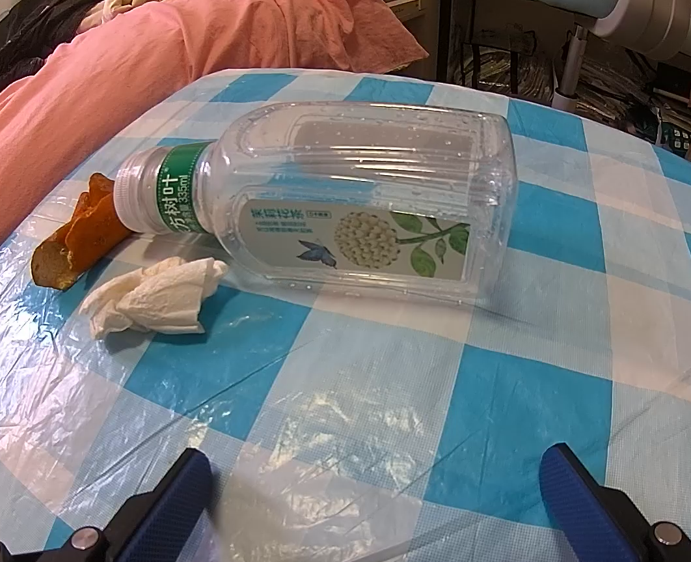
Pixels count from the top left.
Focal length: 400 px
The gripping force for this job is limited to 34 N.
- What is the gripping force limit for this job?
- The gripping force limit is 34 N.
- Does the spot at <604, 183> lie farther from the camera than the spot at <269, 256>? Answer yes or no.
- yes
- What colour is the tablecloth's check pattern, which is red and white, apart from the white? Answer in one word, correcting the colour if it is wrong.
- Blue
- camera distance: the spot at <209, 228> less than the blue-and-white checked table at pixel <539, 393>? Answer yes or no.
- no
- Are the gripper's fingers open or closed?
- Open, wide apart
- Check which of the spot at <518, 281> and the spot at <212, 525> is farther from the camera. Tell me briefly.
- The spot at <518, 281> is further.
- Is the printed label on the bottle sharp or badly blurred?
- Fairly sharp
